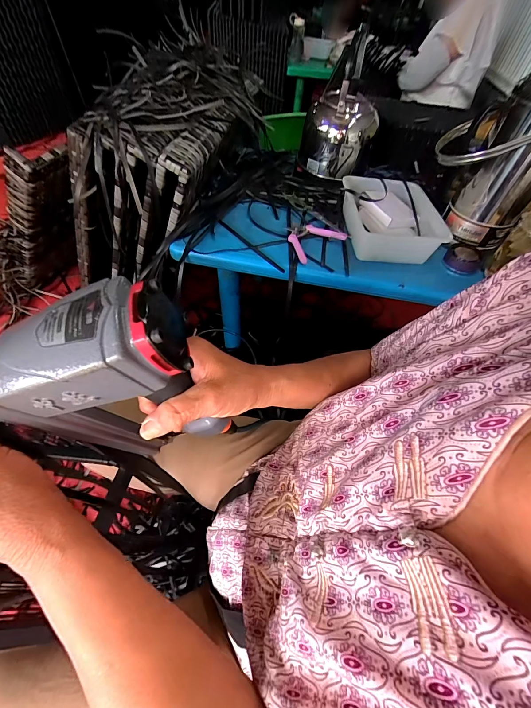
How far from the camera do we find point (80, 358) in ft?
0.488

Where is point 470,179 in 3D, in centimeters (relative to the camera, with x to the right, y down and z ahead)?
(46.7, -39.9, 66.8)

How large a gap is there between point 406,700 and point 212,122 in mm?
919

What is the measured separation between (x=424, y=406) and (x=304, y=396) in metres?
0.146

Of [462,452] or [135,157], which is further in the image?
[135,157]

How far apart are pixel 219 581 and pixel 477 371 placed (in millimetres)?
359

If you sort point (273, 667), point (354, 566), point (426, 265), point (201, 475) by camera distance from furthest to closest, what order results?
point (426, 265), point (201, 475), point (273, 667), point (354, 566)

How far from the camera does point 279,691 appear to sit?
186 mm

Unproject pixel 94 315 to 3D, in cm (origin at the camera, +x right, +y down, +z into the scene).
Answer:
(-8.9, -2.0, 15.3)

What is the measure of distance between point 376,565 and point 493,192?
32.25 inches

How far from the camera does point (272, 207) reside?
795 mm

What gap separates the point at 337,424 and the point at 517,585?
0.163 metres

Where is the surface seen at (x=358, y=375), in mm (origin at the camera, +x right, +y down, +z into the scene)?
(112, 26, 353)

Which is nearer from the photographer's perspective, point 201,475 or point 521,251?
point 201,475

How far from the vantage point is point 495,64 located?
1.322 meters

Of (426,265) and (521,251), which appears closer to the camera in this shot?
(521,251)

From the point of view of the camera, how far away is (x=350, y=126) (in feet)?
2.460

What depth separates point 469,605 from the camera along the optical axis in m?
0.123

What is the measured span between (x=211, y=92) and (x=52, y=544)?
986 mm

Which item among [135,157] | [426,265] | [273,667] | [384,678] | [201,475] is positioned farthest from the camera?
[426,265]

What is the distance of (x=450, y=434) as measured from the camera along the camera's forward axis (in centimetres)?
16.5

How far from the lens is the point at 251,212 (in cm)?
76.3

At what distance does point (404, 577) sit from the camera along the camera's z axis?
0.153m
